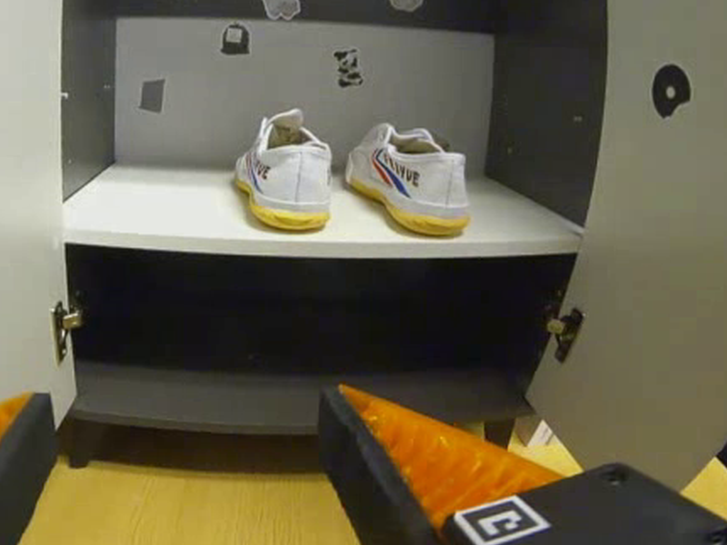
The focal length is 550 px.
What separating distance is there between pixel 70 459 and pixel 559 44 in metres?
0.712

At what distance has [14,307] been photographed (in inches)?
11.72

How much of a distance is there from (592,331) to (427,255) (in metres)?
0.177

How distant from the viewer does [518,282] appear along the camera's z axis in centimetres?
60.4

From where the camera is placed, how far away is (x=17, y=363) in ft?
1.023

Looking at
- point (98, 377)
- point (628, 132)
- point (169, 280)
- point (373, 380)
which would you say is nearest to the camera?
point (628, 132)

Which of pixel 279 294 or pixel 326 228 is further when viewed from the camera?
pixel 279 294

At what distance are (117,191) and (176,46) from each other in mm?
238

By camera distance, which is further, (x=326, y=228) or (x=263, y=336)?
(x=263, y=336)

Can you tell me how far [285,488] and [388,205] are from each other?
0.355 meters

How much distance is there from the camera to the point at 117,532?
440 millimetres

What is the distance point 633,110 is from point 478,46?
33.0 cm

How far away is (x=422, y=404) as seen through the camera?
0.530m

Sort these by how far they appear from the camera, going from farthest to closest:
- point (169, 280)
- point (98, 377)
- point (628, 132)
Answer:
point (169, 280) > point (98, 377) > point (628, 132)

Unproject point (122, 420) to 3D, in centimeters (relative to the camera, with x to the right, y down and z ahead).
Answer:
(-20.3, 16.5, 44.5)

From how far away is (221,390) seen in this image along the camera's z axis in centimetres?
50.8

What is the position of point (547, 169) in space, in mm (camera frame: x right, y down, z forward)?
(206, -111, 560)

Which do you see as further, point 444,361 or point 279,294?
point 279,294

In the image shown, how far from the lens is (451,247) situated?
0.448 m

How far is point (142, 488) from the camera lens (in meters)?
0.505

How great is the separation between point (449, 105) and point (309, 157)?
0.337 metres

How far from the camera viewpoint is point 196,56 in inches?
22.87

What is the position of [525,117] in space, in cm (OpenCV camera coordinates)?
(20.0, -18.9, 59.6)
